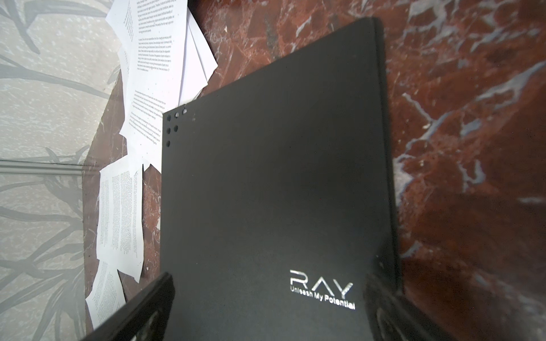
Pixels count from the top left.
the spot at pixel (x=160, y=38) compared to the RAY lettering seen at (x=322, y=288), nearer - The RAY lettering seen at (x=322, y=288)
